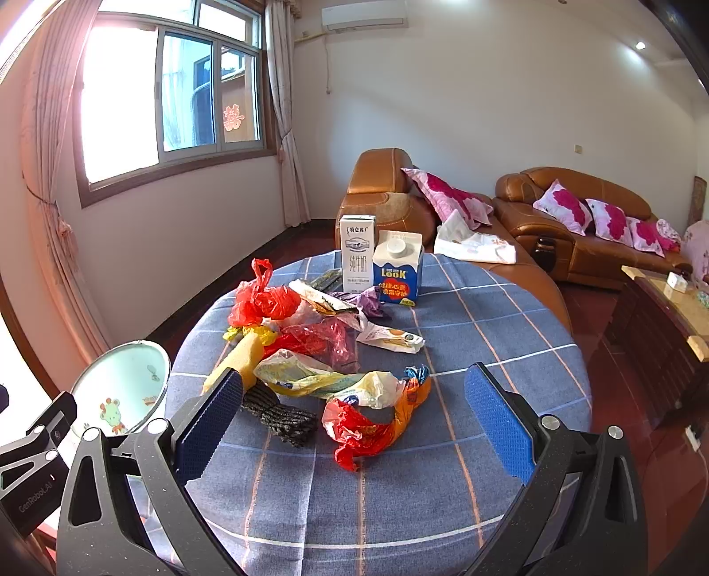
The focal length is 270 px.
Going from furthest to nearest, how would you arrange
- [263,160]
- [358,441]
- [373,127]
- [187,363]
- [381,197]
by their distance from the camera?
[373,127] > [263,160] > [381,197] > [187,363] > [358,441]

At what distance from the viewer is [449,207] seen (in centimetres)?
135.7

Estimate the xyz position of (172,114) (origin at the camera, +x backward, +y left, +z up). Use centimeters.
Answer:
(-114.8, 109.5, 108.0)

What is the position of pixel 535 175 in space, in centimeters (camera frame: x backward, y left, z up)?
(-188.8, -165.6, 103.6)

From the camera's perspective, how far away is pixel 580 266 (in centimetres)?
141.6

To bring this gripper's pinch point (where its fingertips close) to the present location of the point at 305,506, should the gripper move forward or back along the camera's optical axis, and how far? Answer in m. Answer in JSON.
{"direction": "forward", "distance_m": 0.037}

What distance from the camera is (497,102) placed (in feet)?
6.041

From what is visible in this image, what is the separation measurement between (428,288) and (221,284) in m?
1.671

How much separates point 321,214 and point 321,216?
0.025 metres

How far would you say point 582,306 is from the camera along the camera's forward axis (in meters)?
1.323

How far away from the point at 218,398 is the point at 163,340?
1.580 metres

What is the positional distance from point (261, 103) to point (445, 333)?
99.64 inches

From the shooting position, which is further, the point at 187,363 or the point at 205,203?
the point at 205,203

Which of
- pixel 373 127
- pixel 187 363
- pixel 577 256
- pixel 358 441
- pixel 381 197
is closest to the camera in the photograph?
pixel 358 441

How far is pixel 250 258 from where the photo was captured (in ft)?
6.895

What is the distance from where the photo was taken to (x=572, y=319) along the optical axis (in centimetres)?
123.1

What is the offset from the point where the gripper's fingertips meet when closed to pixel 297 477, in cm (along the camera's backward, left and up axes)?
(-6.3, 4.7, -12.4)

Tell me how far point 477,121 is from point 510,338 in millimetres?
2537

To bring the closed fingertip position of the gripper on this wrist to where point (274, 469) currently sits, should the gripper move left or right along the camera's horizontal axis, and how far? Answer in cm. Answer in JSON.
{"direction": "left", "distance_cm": 6.9}

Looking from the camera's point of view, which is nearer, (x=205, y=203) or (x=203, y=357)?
(x=203, y=357)

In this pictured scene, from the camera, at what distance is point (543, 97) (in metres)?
1.645

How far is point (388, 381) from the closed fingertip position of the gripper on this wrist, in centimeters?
12.0

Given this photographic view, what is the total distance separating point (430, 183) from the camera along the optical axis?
4.551 feet

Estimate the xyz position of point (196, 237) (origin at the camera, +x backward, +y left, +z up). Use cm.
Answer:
(-150.2, 96.6, 33.5)

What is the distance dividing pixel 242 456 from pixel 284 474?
0.148 feet

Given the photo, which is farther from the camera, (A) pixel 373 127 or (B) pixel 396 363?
(A) pixel 373 127

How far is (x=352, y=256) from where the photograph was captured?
44.7 centimetres
